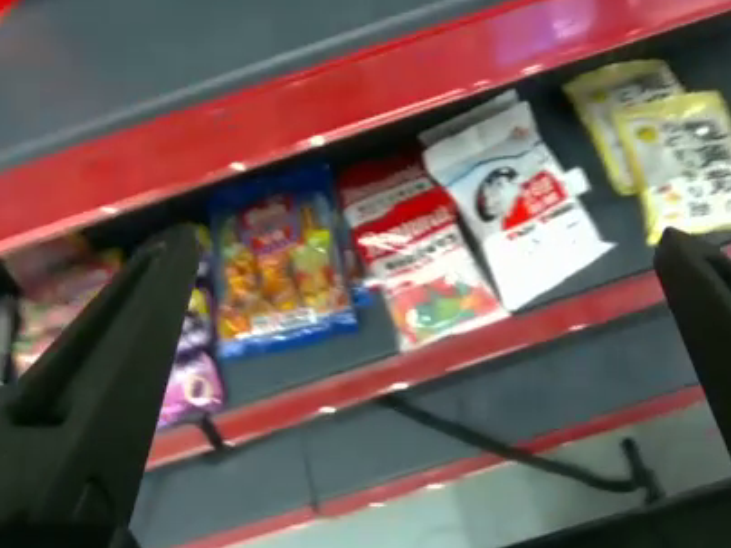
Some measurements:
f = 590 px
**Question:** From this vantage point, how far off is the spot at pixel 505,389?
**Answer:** 100.2cm.

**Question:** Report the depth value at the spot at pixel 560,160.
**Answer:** 72.5cm.

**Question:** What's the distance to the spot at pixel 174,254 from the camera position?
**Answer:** 11.4cm.

